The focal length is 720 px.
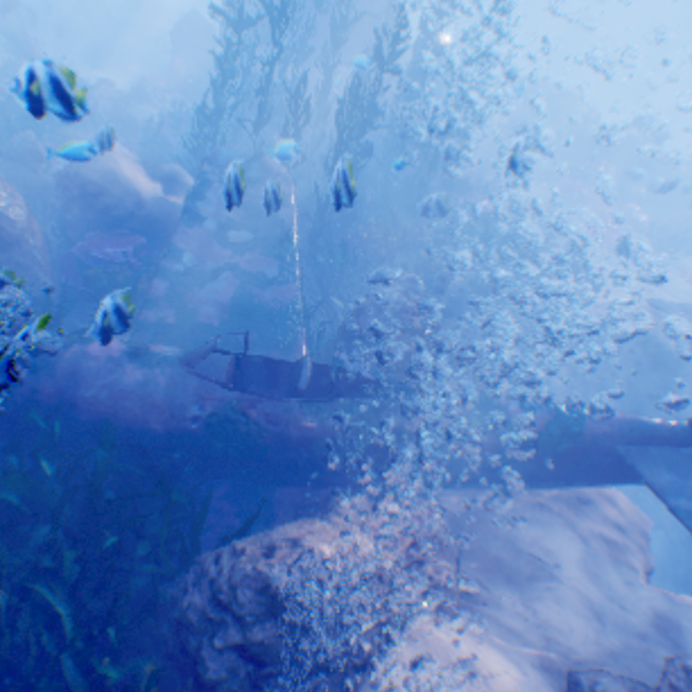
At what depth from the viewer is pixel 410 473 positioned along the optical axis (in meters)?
8.58

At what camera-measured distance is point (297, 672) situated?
6.36m

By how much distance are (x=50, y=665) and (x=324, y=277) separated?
1022 cm

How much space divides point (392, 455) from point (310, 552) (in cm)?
243

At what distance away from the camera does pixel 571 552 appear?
8.46 meters

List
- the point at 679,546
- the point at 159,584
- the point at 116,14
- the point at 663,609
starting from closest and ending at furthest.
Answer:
the point at 159,584, the point at 663,609, the point at 679,546, the point at 116,14

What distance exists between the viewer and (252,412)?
26.9 ft

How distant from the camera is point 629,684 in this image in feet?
22.0

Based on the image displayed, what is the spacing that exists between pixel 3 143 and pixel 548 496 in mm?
16551

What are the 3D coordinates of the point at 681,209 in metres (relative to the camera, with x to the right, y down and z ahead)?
(14.34, -5.98, 32.03)

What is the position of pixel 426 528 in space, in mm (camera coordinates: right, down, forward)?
(793, 1848, 7609)

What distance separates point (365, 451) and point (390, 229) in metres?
9.43

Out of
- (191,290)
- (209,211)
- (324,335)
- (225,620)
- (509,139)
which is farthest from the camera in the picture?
(509,139)

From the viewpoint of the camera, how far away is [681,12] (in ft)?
260

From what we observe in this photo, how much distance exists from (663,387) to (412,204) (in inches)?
312

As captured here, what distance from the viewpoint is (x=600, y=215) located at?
2678 centimetres

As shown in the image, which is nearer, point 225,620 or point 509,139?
point 225,620

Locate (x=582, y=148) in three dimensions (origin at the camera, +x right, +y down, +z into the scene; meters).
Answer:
(10.03, -8.57, 31.48)

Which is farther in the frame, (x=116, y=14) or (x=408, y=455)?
(x=116, y=14)

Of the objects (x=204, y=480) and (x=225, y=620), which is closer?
(x=225, y=620)

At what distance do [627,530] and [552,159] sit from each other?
24.5 metres

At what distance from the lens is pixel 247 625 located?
5980mm

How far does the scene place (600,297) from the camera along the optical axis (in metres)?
19.5
